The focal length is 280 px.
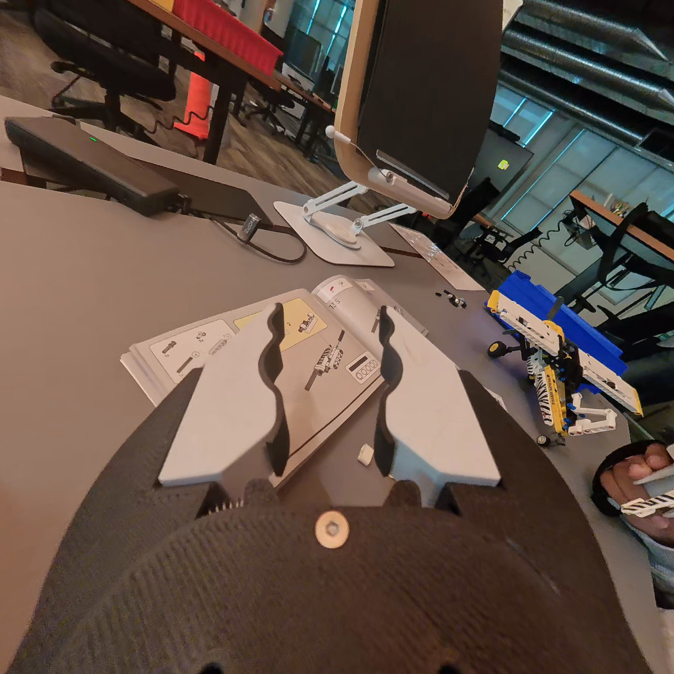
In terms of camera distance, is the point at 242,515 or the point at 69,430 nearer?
the point at 242,515

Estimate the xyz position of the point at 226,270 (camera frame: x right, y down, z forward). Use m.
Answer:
(-0.114, -0.068, 0.292)

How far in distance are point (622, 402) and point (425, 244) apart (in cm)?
60.3

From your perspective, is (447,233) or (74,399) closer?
(74,399)

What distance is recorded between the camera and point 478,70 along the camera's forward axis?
1.338 ft

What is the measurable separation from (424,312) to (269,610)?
0.487 meters

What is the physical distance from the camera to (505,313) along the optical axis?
0.406 m

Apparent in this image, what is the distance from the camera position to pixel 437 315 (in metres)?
0.513

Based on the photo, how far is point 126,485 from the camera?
0.060m

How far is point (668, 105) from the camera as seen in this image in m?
3.528

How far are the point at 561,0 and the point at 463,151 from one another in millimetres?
5677

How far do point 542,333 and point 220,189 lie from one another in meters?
0.522

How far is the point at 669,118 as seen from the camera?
365.7cm

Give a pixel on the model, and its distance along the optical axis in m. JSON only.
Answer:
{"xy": [557, 379], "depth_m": 0.407}

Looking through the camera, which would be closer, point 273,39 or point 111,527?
point 111,527

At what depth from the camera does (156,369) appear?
176 mm

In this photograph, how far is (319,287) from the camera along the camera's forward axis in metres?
0.323

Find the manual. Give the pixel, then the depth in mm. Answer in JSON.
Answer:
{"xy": [291, 368], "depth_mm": 224}

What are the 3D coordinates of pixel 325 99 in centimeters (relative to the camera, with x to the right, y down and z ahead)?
(-16.6, -357.2, 425.3)
